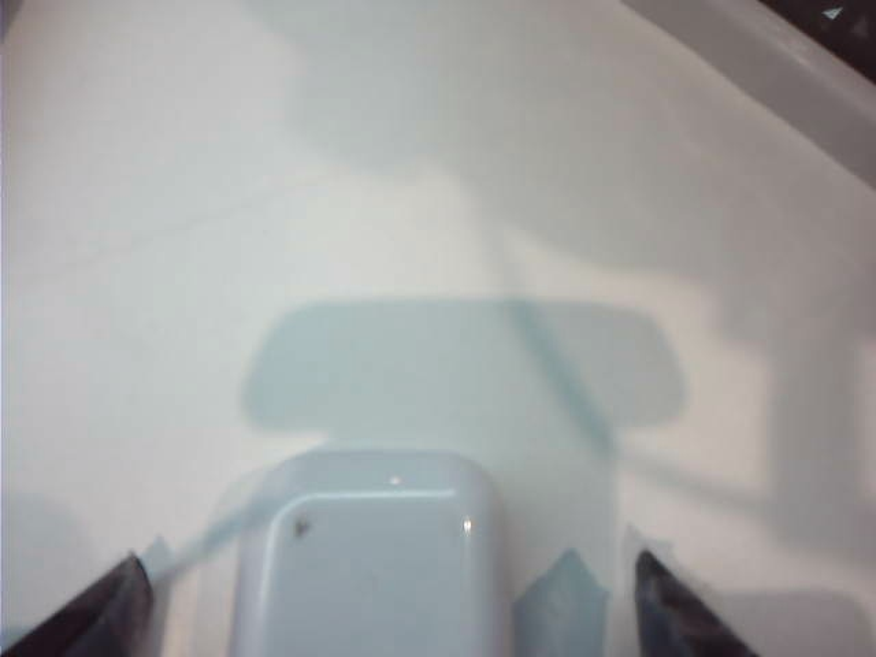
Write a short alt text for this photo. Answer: Glossy pale object on a shadowed white surface
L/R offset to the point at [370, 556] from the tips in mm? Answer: 3 mm left
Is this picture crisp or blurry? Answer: Rather blurry and soft.
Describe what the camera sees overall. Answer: A glossy, pale object with rounded corners and a small dark spot sits at the bottom of the view on a white surface. Overlapping grey and bluish-green shadows fall across the surface, and dark gripper tips poke in at the lower left and lower right. A raised grey edge crosses the top right corner, with something dark beyond it.
